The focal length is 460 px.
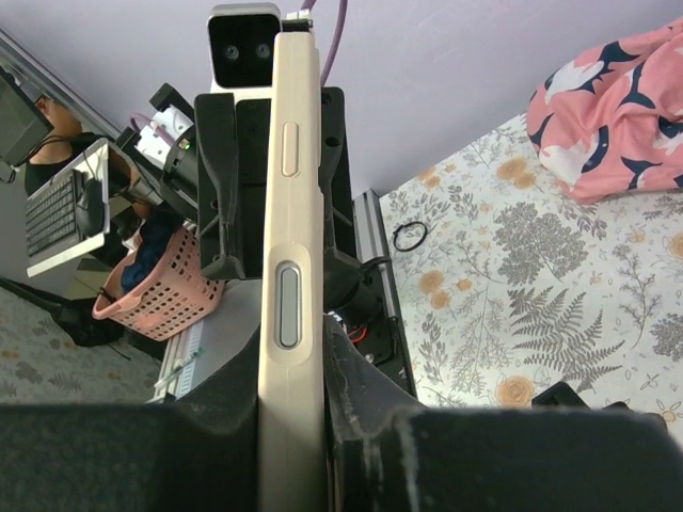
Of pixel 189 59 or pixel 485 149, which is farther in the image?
pixel 485 149

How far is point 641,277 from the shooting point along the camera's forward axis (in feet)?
1.682

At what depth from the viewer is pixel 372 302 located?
2.258 feet

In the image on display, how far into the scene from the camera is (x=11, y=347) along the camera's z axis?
1903 mm

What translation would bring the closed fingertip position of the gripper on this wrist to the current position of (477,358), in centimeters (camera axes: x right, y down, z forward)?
(17.5, 10.4, 42.1)

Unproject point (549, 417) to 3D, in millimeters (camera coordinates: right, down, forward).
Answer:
(15, 12, 34)

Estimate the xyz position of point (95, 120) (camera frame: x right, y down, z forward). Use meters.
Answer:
(-0.437, -0.242, 0.785)

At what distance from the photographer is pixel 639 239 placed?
540 mm

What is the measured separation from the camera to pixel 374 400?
77mm

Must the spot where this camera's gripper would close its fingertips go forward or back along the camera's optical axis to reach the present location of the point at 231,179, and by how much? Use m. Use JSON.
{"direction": "forward", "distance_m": 0.057}

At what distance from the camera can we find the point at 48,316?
6.919ft

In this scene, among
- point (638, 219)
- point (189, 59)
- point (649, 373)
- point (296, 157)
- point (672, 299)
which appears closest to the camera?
point (296, 157)

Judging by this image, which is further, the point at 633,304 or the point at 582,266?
the point at 582,266

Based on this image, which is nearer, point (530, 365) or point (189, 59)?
point (530, 365)

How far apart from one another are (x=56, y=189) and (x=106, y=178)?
18.7 cm

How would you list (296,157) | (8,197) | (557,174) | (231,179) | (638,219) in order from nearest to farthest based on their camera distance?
(296,157)
(231,179)
(638,219)
(557,174)
(8,197)

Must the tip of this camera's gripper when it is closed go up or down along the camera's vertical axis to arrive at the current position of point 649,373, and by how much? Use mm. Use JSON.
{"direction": "down", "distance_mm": 91}

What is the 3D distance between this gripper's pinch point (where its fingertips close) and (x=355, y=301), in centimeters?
52.3

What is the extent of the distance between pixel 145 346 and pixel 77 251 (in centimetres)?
184.2

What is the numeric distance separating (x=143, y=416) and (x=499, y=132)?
0.847 metres

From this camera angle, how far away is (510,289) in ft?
1.968

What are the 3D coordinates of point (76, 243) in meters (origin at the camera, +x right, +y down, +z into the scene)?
(-0.495, -0.023, 0.820)

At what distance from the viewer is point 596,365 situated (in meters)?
0.486

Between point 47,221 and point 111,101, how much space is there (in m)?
0.316

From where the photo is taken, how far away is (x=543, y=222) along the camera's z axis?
0.634 meters

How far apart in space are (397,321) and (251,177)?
464 mm
